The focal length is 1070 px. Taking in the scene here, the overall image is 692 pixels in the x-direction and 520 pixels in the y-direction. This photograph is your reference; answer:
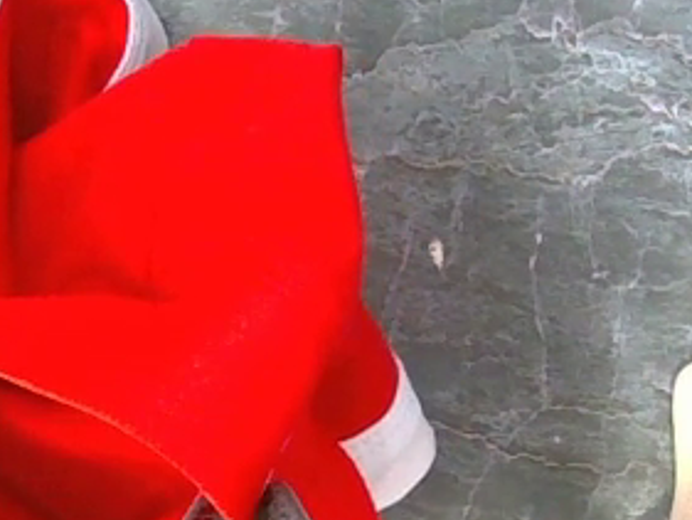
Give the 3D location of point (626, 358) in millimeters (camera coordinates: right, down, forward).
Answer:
(55, 20, 214)

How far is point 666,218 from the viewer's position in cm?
21.6

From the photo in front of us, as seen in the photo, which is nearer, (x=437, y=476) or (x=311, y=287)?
(x=311, y=287)

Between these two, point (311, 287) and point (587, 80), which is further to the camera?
point (587, 80)

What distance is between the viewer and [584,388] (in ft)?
0.705

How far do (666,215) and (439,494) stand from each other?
71mm

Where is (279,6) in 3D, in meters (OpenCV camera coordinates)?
(-0.015, -0.054, 0.237)

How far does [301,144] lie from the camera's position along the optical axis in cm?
16.3

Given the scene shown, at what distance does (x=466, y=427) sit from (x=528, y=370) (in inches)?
0.66

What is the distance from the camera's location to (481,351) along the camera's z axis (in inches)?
8.65

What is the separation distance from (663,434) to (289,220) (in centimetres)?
9.8

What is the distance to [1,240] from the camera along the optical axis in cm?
18.4

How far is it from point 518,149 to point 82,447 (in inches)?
4.20

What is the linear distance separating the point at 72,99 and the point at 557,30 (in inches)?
3.90

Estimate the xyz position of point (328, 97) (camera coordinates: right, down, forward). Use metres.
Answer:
(-0.003, -0.024, 0.166)

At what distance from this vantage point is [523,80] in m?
0.225

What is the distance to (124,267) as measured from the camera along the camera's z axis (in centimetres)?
17.0

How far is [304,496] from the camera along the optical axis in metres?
0.152

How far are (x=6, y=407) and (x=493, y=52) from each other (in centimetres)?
12.3

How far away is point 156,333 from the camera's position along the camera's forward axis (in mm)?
141
